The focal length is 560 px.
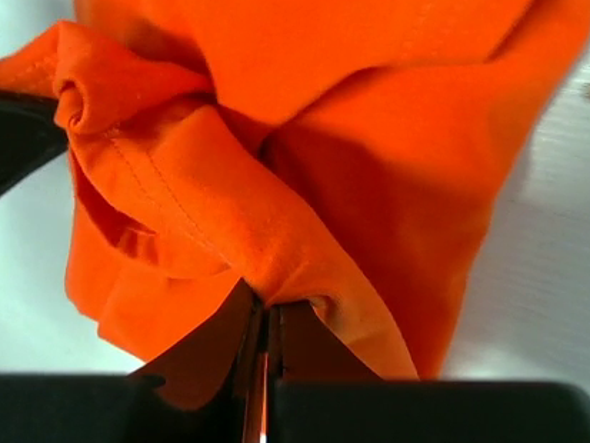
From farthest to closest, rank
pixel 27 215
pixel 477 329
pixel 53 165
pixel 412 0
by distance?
1. pixel 27 215
2. pixel 53 165
3. pixel 477 329
4. pixel 412 0

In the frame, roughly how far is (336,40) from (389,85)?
0.067ft

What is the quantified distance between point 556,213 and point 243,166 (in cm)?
9.6

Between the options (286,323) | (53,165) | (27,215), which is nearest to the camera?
(286,323)

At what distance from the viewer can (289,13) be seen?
16.8cm

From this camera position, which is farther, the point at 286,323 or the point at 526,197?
the point at 526,197

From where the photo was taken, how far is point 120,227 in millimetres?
217

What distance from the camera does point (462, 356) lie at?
212 millimetres

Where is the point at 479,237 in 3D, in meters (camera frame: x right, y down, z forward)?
(0.060, 0.005, 0.182)

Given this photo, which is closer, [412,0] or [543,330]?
[412,0]

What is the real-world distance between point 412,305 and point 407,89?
76 millimetres

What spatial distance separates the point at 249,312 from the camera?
0.108 m

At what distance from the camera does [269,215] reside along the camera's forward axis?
133 mm

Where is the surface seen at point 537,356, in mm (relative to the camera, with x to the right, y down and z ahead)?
(84, 47, 193)

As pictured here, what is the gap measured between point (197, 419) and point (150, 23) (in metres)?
0.191

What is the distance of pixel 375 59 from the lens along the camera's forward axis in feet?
0.526

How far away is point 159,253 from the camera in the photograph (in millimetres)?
212

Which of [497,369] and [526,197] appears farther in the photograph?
[497,369]

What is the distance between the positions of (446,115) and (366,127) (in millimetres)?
26

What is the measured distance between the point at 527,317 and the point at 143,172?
134 mm

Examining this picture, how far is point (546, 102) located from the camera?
6.07 inches

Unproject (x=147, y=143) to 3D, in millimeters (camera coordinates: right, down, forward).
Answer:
(-43, -23, 164)

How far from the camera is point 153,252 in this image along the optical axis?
8.40 inches
